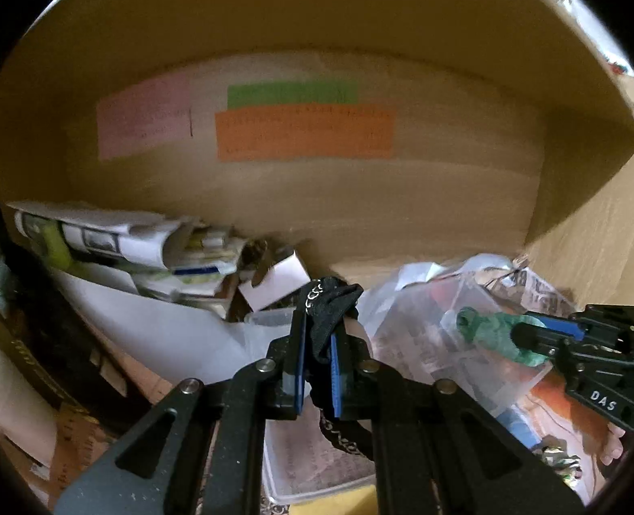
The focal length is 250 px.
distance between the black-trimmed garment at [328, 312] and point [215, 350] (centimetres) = 15.3
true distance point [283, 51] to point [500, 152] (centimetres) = 33.1
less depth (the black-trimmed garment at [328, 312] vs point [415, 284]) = black-trimmed garment at [328, 312]
